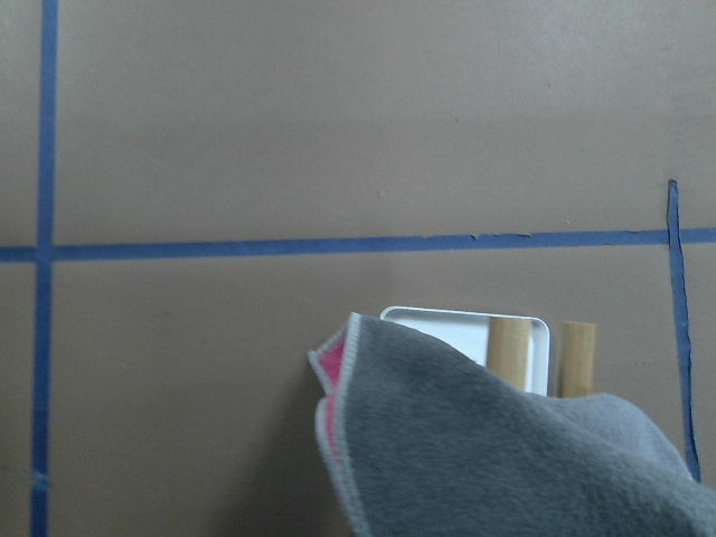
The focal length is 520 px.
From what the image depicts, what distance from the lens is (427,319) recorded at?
1.071 ft

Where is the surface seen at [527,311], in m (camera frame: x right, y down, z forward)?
(0.108, 0.026, 0.334)

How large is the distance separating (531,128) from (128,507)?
34.6 cm

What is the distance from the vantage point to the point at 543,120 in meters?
0.346

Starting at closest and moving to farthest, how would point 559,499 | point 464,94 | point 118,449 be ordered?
point 559,499 → point 118,449 → point 464,94

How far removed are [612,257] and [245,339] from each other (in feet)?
0.795

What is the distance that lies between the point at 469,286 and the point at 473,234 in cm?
3.4

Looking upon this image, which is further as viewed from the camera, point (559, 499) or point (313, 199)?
point (313, 199)

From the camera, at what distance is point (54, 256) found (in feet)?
1.040

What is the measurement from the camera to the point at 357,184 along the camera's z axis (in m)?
0.334

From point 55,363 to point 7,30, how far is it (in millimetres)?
212

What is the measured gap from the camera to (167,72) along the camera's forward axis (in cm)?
33.1

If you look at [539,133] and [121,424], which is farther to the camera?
[539,133]

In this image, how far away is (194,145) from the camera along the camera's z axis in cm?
32.8

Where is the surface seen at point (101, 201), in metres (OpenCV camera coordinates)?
(-0.159, -0.043, 0.322)

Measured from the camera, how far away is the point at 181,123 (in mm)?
329

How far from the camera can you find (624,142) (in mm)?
348

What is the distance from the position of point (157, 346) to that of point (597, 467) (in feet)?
0.823

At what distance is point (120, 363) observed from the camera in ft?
1.033

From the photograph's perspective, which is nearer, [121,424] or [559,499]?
[559,499]

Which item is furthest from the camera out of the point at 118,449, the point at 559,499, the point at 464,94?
the point at 464,94

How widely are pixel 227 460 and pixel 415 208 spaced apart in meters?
0.194

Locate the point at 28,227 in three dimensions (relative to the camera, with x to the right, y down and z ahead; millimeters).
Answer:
(-202, -27, 317)
